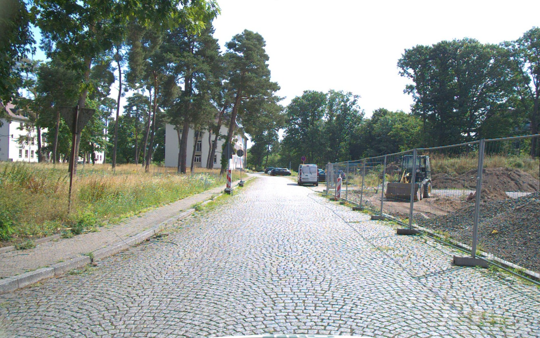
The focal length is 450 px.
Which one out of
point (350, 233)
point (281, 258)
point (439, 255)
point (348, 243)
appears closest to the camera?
point (281, 258)

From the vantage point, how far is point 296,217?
14200mm

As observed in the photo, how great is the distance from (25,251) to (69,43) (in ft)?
14.5

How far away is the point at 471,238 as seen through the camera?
10.7 meters

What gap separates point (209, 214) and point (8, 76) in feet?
27.9

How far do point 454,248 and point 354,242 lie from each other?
1.98 meters

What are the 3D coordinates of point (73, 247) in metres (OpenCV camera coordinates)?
(-3.65, 1.41, 8.25)

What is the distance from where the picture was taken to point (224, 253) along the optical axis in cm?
801

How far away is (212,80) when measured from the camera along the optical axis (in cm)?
5082

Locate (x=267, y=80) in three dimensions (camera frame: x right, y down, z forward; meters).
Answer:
(-0.94, -10.20, 57.16)

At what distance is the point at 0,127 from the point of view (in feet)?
25.5

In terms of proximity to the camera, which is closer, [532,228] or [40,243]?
[40,243]

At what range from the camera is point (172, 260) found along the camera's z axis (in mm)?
7431

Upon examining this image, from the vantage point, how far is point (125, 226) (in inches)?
445

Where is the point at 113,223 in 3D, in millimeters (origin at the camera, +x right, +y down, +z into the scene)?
(-4086, 1387, 11509)

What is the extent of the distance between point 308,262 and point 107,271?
3.10 m

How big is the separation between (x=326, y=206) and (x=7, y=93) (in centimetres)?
1420

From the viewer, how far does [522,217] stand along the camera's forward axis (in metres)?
10.3

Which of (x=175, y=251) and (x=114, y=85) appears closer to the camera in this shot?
(x=175, y=251)

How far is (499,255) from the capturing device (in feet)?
26.7

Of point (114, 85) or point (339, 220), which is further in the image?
point (114, 85)

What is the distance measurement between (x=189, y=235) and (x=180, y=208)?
21.9ft

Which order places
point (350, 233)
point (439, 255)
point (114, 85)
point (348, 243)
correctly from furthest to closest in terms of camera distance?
point (114, 85) → point (350, 233) → point (348, 243) → point (439, 255)
